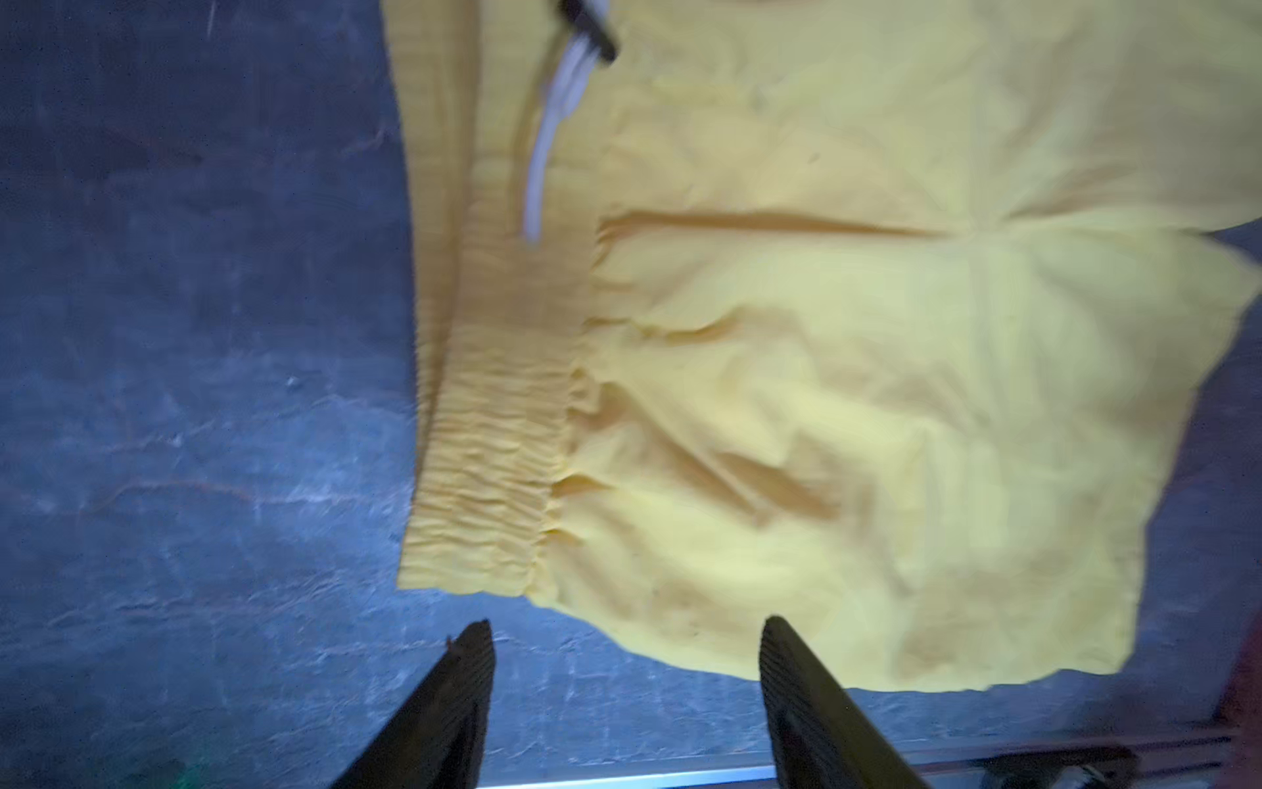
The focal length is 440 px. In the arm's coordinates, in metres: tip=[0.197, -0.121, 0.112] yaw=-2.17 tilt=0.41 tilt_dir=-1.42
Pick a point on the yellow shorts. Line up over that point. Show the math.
Yellow shorts: at (821, 384)
Going straight down, the gripper lands at: (556, 493)
Offset right in the image ≈ 0.132 m
Offset up in the image ≈ 0.031 m
Image right, in the arm's axes = (cos(yaw), sin(yaw)) = (cos(-2.17), sin(-2.17)) = (-0.564, -0.826)
Image up, in the arm's axes = (-sin(yaw), cos(yaw)) = (0.826, -0.564)
Move = offset right × image right + offset up × image up = 0.132 × (-0.564, -0.826) + 0.031 × (0.826, -0.564) = (-0.049, -0.127) m
Goal = tip + move = (0.197, -0.121) + (-0.049, -0.127) = (0.148, -0.248) m
Distance to move = √((-0.049)² + (-0.127)²) = 0.136 m
Lined up already (within 0.02 m)? 0.136 ≥ 0.02, so no
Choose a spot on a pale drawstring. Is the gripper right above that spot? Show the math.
Pale drawstring: at (580, 56)
Going straight down, the gripper lands at: (556, 493)
Offset right in the image ≈ 0.013 m
Offset up in the image ≈ 0.146 m
Image right, in the arm's axes = (cos(yaw), sin(yaw)) = (cos(-2.17), sin(-2.17)) = (-0.564, -0.826)
Image up, in the arm's axes = (-sin(yaw), cos(yaw)) = (0.826, -0.564)
Move = offset right × image right + offset up × image up = 0.013 × (-0.564, -0.826) + 0.146 × (0.826, -0.564) = (0.113, -0.093) m
Goal = tip + move = (0.197, -0.121) + (0.113, -0.093) = (0.310, -0.214) m
Distance to move = √(0.113² + (-0.093)²) = 0.146 m
Lined up (within 0.02 m)? 0.146 ≥ 0.02, so no
